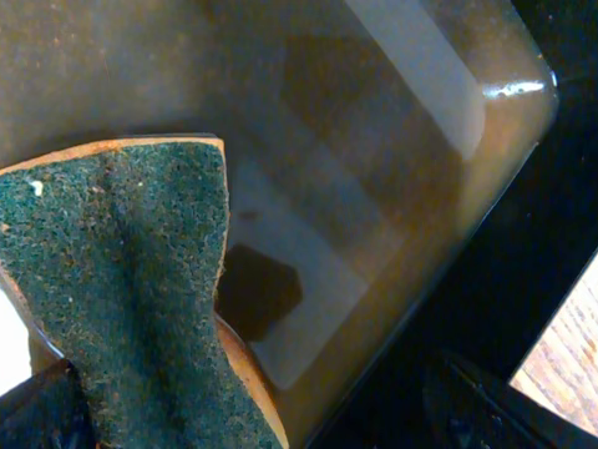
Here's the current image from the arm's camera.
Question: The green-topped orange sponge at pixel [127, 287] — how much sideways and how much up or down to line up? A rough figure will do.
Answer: Left by 3 cm, up by 2 cm

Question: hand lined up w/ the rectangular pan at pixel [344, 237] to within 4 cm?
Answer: Yes

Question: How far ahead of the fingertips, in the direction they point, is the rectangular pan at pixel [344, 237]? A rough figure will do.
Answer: 5 cm

